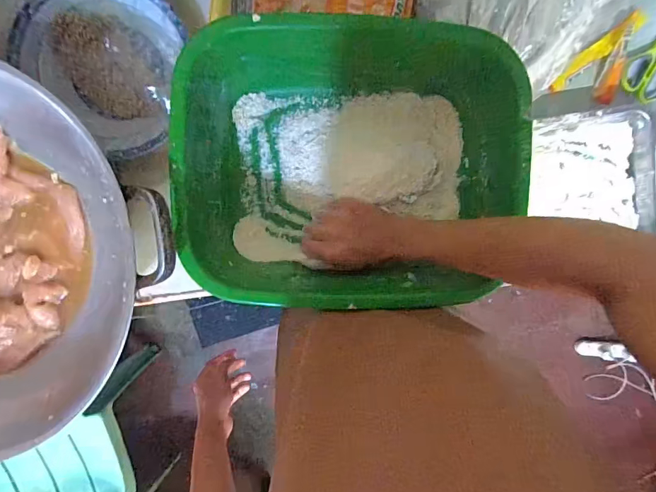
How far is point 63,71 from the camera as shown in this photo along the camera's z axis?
1.704ft

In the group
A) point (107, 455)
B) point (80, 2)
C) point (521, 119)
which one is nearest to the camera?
point (521, 119)

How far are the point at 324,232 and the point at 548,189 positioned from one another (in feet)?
1.392

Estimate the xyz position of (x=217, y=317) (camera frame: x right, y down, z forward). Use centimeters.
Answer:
(-38.2, 25.0, 139.8)

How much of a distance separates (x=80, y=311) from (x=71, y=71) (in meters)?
0.305

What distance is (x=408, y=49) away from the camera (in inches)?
19.29

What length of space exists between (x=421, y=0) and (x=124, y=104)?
40.5cm

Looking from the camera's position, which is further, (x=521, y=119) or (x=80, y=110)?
(x=80, y=110)

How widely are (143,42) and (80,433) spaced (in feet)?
3.329

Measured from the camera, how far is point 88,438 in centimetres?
106.2

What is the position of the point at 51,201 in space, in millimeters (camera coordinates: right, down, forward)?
(-350, -56, 522)

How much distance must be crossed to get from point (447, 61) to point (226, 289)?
1.265 feet

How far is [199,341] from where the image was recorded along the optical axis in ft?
4.586

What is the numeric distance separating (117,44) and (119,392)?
946 mm

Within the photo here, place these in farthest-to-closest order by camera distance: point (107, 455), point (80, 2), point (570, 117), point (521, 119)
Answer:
1. point (107, 455)
2. point (570, 117)
3. point (80, 2)
4. point (521, 119)

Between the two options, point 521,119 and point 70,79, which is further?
point 70,79

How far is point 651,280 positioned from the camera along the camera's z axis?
0.897 feet

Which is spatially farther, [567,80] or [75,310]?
[567,80]

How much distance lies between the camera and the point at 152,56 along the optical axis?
1.682ft

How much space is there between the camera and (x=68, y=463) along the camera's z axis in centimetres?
108.4

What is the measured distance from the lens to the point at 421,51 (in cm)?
48.9

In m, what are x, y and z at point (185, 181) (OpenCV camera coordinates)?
(-0.151, -0.069, 0.431)

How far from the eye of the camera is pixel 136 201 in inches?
16.15
